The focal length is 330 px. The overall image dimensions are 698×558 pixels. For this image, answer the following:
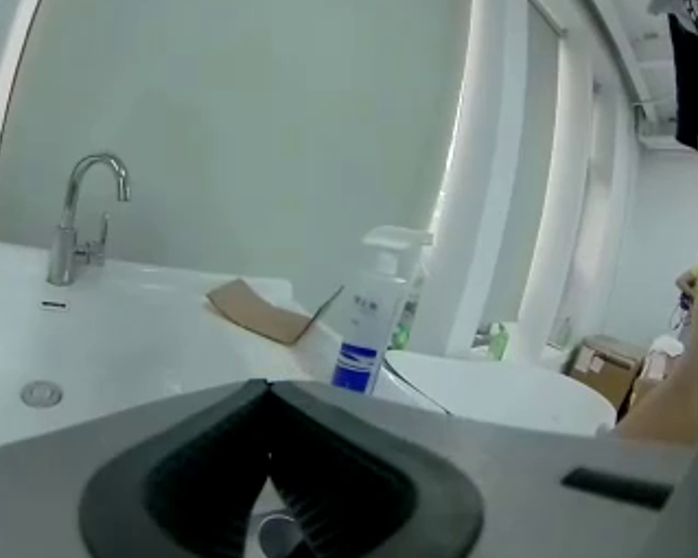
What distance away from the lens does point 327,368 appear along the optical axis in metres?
0.536

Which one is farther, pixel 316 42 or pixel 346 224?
pixel 346 224

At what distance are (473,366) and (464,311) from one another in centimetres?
29.6

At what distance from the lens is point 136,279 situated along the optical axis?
23.21 inches

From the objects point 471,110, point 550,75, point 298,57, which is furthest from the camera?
point 550,75

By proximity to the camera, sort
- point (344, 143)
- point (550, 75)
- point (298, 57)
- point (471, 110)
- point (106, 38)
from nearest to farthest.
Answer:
point (106, 38) < point (298, 57) < point (344, 143) < point (471, 110) < point (550, 75)

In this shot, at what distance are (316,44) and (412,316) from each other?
1139 mm

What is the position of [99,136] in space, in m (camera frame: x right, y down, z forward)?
(-0.591, -0.334, 0.591)

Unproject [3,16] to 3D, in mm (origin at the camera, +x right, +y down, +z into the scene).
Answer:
(-686, -529, 296)

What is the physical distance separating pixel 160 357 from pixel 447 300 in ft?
3.904

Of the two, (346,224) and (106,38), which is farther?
(346,224)

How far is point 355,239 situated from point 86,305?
86.4 cm

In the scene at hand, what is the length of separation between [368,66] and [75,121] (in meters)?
0.919

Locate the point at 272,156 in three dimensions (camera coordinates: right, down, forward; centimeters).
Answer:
(-21.3, -35.3, 88.1)

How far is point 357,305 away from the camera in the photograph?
43.9 cm

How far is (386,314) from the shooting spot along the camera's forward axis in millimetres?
432

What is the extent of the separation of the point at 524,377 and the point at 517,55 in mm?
1329

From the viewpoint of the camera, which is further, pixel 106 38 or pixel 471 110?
pixel 471 110

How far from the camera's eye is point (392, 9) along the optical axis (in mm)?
971

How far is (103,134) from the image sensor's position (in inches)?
23.45

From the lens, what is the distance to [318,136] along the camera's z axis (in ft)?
3.117

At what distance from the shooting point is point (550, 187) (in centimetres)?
199.7

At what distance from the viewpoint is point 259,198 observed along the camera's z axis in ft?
2.947
